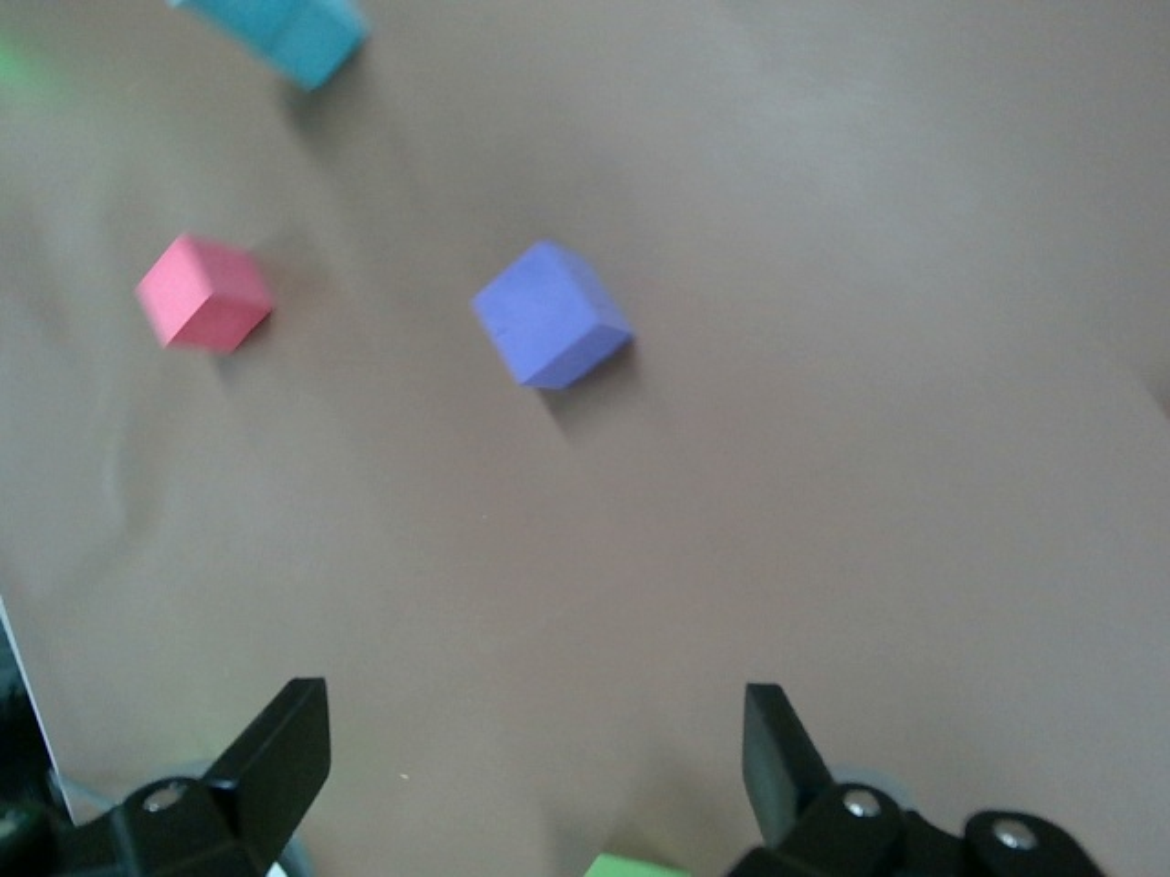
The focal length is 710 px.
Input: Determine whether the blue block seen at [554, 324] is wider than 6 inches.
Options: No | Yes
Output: No
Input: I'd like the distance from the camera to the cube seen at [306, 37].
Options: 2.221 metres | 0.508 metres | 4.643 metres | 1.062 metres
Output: 0.508 metres
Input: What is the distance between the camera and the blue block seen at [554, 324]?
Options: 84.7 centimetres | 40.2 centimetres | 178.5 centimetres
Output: 40.2 centimetres
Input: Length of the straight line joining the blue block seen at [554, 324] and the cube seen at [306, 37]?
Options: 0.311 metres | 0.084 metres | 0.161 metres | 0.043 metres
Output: 0.311 metres
